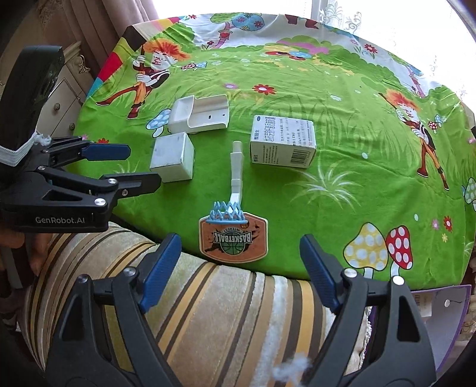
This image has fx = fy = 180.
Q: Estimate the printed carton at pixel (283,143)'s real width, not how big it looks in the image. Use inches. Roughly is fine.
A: 3 in
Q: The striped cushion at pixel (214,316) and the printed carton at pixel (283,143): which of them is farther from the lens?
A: the printed carton
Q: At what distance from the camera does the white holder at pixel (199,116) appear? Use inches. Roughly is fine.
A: 10 in
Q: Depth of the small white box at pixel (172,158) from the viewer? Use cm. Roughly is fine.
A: 18 cm
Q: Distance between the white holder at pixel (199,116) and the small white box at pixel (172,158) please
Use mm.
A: 102 mm
